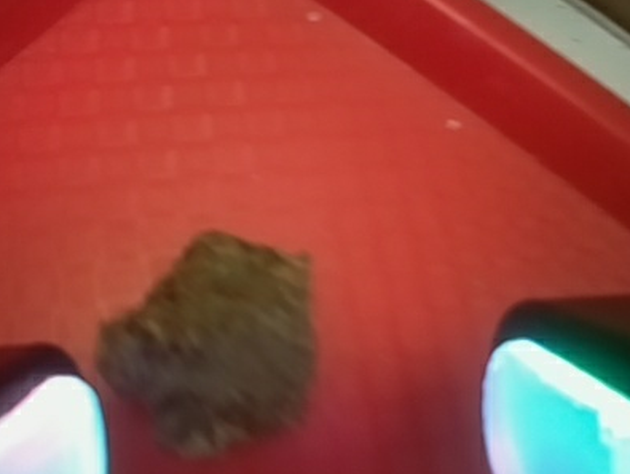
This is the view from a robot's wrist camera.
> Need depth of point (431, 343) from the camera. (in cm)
About 11.2 cm from the camera.
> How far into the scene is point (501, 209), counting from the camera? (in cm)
Point (501, 209) sits about 12.4 cm away.
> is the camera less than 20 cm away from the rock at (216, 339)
yes
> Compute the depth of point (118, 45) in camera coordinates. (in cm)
Roughly 11.6 cm.
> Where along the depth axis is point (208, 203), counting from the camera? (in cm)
Roughly 11.0 cm.
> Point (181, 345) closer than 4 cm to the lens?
no
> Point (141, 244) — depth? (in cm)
10.5 cm or so.
